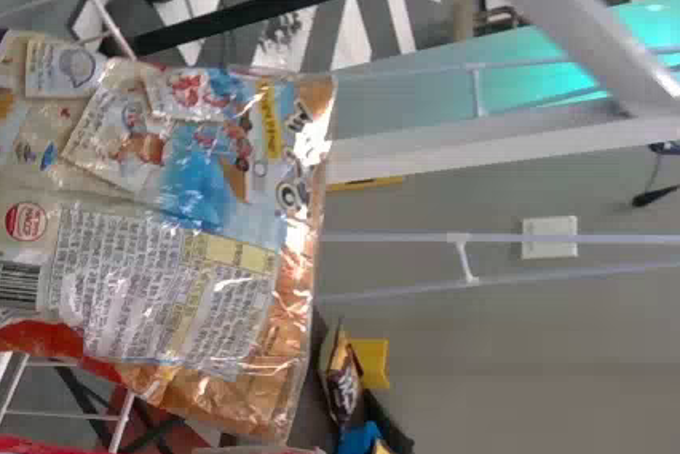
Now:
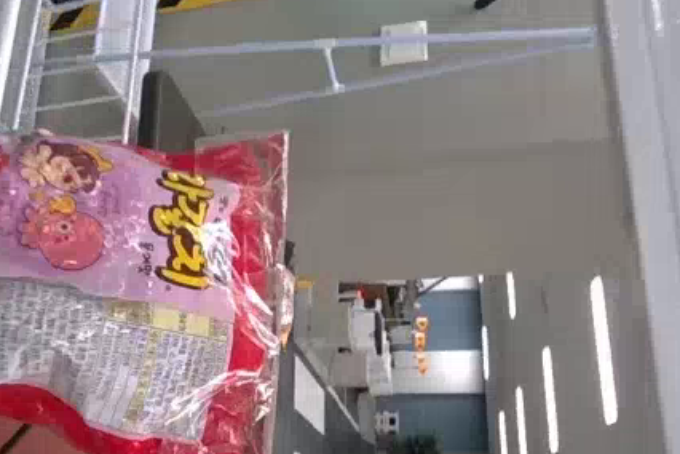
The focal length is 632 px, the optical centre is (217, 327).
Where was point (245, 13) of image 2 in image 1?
[378, 200]
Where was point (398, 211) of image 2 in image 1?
[539, 416]
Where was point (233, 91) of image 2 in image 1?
[360, 276]
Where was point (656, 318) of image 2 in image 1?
out of view
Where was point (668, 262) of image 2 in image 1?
out of view
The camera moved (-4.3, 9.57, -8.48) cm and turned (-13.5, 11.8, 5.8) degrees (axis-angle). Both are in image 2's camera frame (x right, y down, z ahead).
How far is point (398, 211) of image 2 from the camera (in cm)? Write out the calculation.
In image 1: (539, 416)
Lens distortion: small
Without the rotation = (539, 416) rotated by (13.5, -11.8, -5.8) degrees = (388, 241)
Shift in y = 241 − 211 = 30 px
Pixels from centre = 241 − 327 = -86 px
Depth = (focal length × move down − pixels from centre × move ahead) ÷ shift = (632 × 9.57 − (-86) × (-8.48)) ÷ 30 = (6048.24 − 729.28) ÷ 30 = 5318.96 ÷ 30 = 177.3 cm
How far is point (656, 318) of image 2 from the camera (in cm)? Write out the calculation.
In image 1: out of view, so can't triangulate
Depth ≈ 24.4 cm
